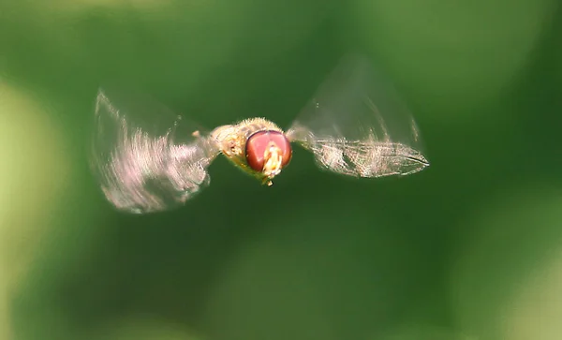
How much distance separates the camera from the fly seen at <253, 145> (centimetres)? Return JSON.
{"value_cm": 4.6}

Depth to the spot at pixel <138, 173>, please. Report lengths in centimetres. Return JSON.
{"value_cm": 4.1}

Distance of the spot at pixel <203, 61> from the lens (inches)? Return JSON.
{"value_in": 2.6}

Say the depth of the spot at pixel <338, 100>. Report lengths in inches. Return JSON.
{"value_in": 2.0}

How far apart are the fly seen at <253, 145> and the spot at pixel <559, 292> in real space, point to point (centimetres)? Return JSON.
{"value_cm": 2.9}

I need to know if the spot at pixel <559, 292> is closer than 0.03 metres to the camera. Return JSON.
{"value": false}

